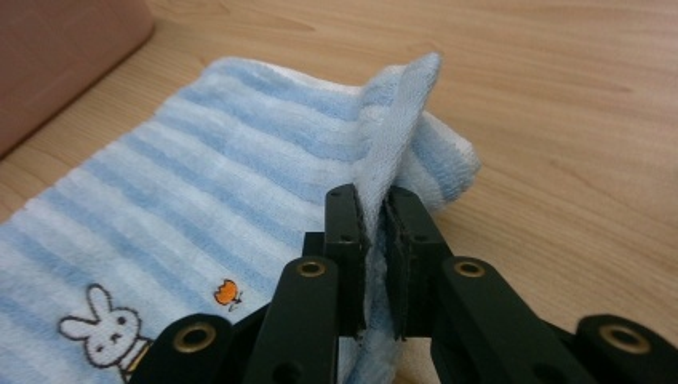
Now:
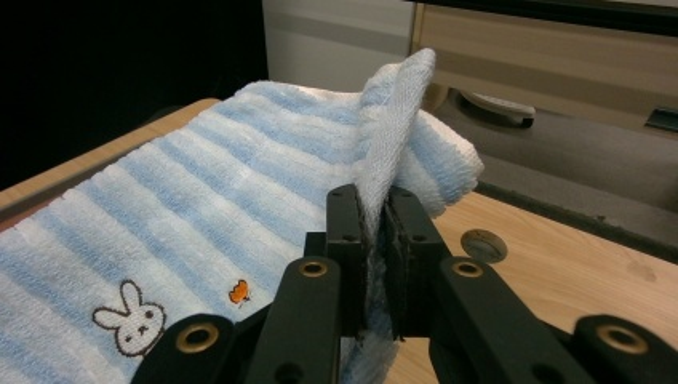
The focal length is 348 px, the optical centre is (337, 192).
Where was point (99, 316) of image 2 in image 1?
moved
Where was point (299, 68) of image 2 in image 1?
out of view
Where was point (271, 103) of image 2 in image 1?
moved
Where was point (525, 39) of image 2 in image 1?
out of view
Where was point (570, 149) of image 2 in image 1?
out of view
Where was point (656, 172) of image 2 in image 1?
out of view
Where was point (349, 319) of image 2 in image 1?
on the gripper
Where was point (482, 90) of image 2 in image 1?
out of view
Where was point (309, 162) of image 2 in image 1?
moved
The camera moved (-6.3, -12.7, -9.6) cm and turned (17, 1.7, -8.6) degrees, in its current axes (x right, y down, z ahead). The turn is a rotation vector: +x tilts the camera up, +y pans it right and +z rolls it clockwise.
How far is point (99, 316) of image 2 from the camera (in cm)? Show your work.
In image 1: it moved, so can't triangulate
Estimated depth ≈ 11.6 cm
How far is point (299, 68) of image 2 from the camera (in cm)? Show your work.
In image 1: out of view, so can't triangulate
Estimated depth ≈ 158.4 cm
